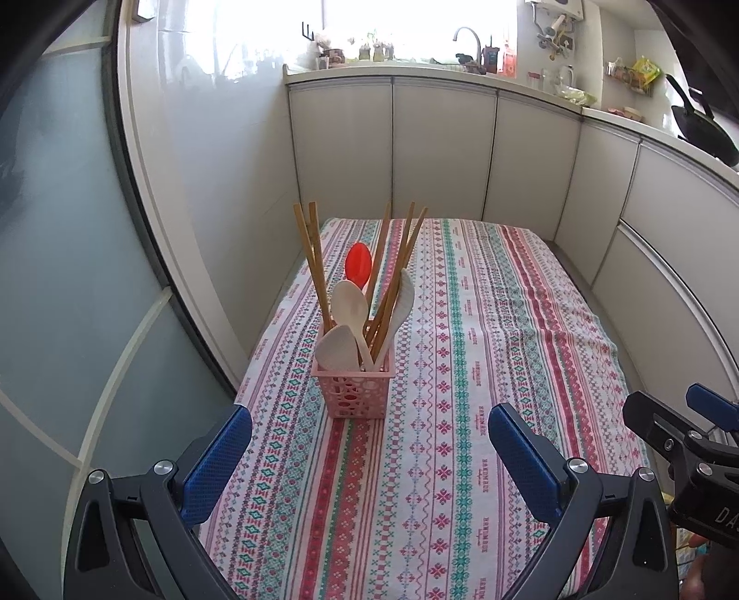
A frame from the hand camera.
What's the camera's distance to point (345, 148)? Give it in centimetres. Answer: approx. 98 cm
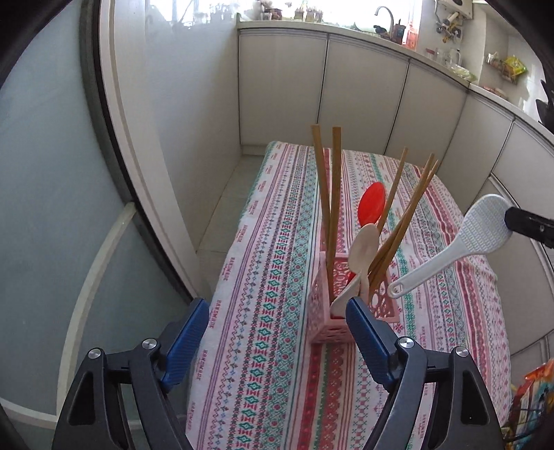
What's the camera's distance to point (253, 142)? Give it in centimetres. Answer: approx. 108 cm
